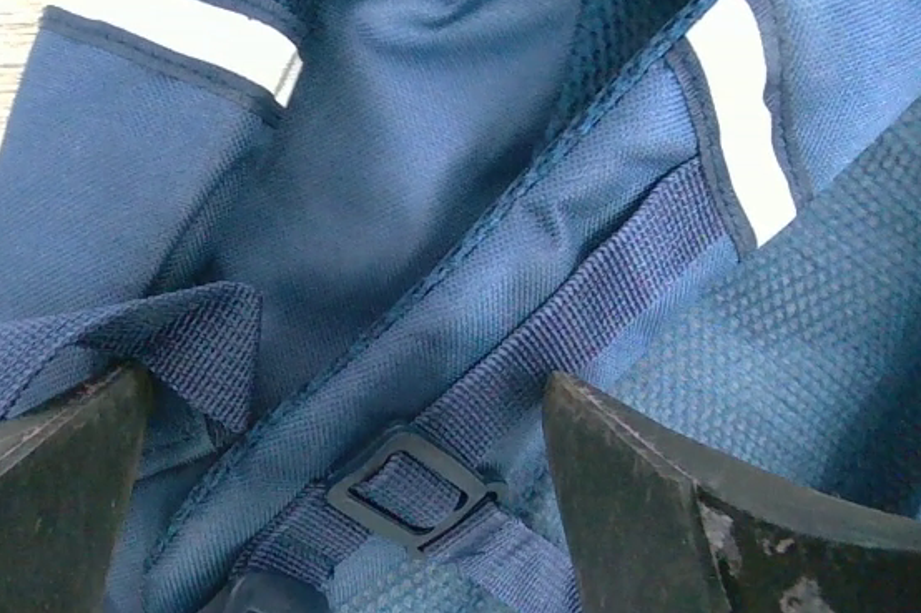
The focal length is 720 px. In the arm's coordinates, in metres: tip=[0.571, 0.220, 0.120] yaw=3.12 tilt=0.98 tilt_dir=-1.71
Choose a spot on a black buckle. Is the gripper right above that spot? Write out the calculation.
Black buckle: pixel (404, 442)
Where the gripper would land: (338, 384)
Error right in the image: about 0.012 m
Error up in the image: about -0.012 m
Image right, in the arm's axes = (cos(yaw), sin(yaw)) = (cos(3.12), sin(3.12)) = (-1.000, 0.022)
Image up, in the arm's axes = (-sin(yaw), cos(yaw)) = (-0.022, -1.000)
Move = error right * image right + error up * image up = 0.012 * (-1.000, 0.022) + (-0.012) * (-0.022, -1.000) = (-0.012, 0.012) m
Goal = tip + move = (0.571, 0.220) + (-0.012, 0.012) = (0.559, 0.232) m
Length of the move = sqrt((-0.012)^2 + 0.012^2) = 0.017 m
Lined up (within 0.02 m)? 0.017 < 0.02, so yes
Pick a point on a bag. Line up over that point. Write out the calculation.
Bag: pixel (482, 321)
Where the gripper would land: (338, 384)
Error right in the image: about 0.028 m
Error up in the image: about 0.014 m
Image right, in the arm's axes = (cos(yaw), sin(yaw)) = (cos(3.12), sin(3.12)) = (-1.000, 0.022)
Image up, in the arm's axes = (-sin(yaw), cos(yaw)) = (-0.022, -1.000)
Move = error right * image right + error up * image up = 0.028 * (-1.000, 0.022) + 0.014 * (-0.022, -1.000) = (-0.028, -0.013) m
Goal = tip + move = (0.571, 0.220) + (-0.028, -0.013) = (0.543, 0.207) m
Length of the move = sqrt((-0.028)^2 + (-0.013)^2) = 0.031 m
Lined up already (within 0.02 m)? 0.031 >= 0.02, so no
